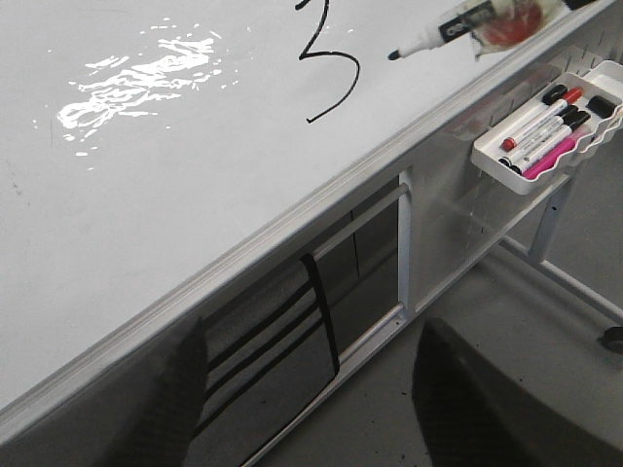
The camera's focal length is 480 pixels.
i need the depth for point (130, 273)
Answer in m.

About 0.312 m.

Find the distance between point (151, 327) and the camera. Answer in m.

I'd say 0.320 m.

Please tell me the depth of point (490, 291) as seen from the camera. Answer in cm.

Roughly 120.2 cm.

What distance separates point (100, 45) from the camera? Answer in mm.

Approximately 290 mm.

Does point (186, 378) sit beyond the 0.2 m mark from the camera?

No.

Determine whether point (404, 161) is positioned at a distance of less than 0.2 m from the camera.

No.

